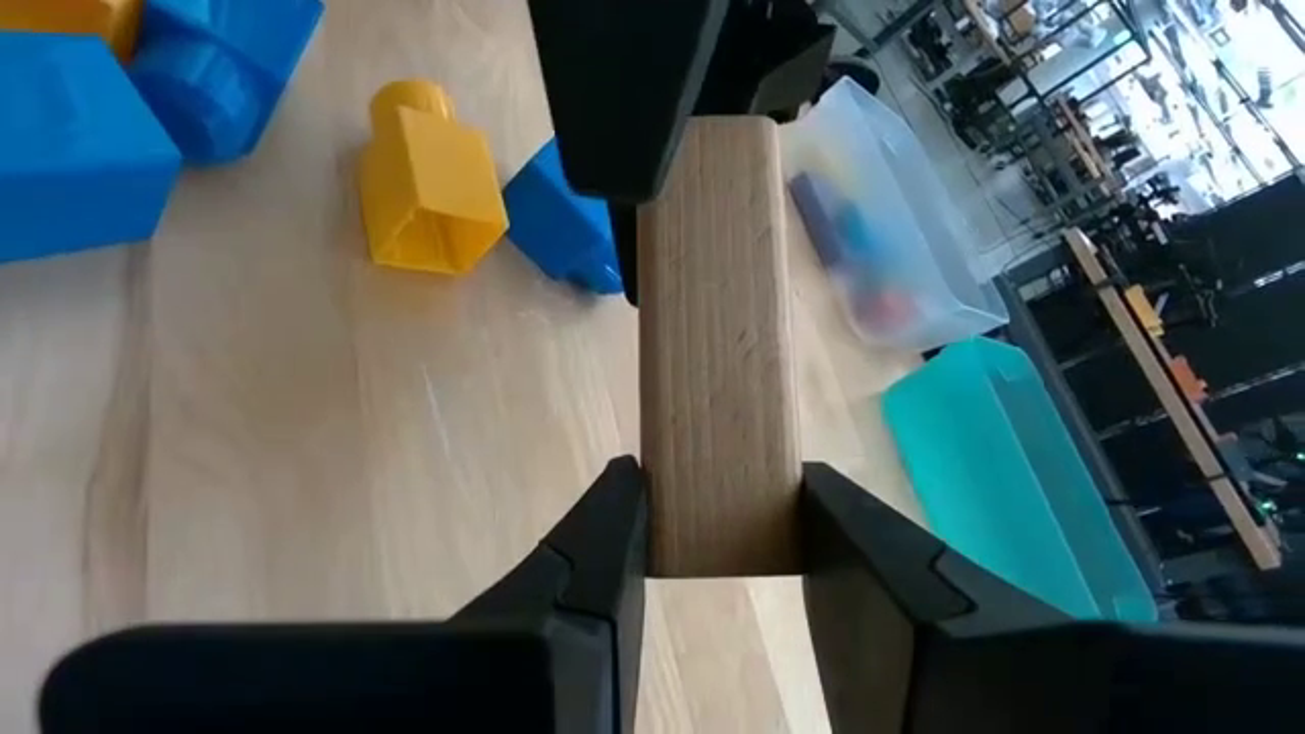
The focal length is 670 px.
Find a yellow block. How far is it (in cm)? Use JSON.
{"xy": [429, 182], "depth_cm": 18.8}
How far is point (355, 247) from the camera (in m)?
0.199
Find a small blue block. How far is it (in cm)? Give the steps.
Pixel: (559, 225)
Opposite edges: (519, 173), (614, 293)
Size in the image = √((614 − 519)² + (293 − 173)²) = 153 px
Actual size ≈ 5.6 cm
Distance from the camera = focal length × actual size / size in the image = 670 × 5.6 / 153 = 24.5 cm
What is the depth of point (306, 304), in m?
0.180
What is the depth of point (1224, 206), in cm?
303.3
